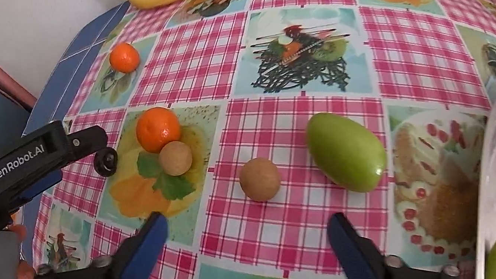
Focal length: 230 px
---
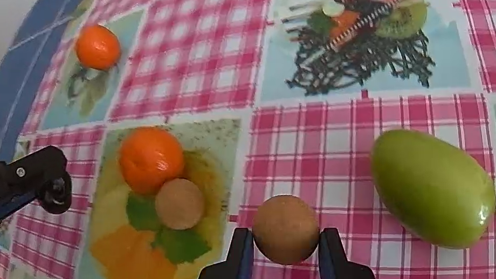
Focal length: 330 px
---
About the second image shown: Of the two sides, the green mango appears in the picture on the right.
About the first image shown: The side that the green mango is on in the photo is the right.
